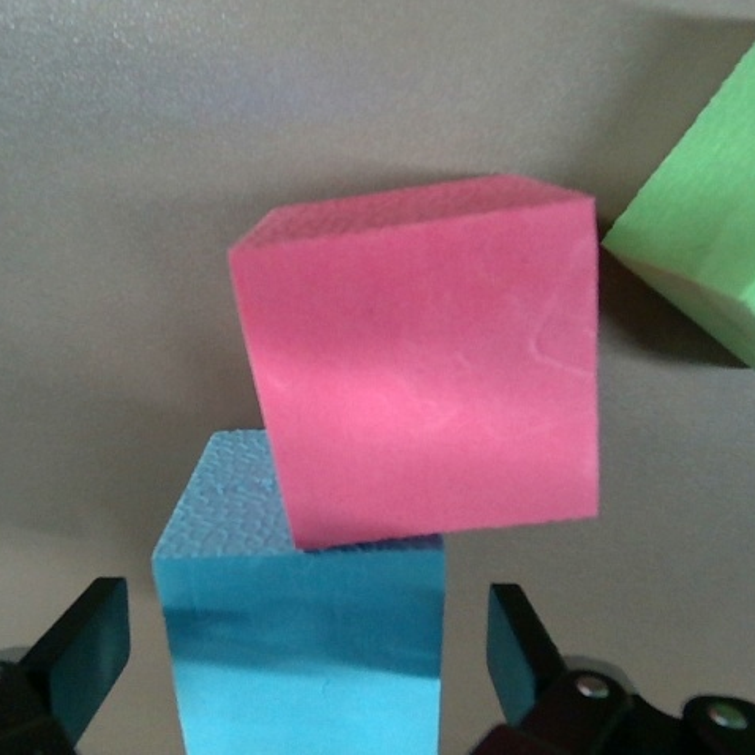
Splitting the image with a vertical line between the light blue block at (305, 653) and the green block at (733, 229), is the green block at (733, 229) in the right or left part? Right.
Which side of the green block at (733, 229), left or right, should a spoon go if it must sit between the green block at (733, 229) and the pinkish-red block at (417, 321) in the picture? Left.
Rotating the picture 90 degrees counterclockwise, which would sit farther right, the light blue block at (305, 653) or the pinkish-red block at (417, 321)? The light blue block.
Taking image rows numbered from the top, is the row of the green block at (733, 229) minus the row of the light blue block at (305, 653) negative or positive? Negative.
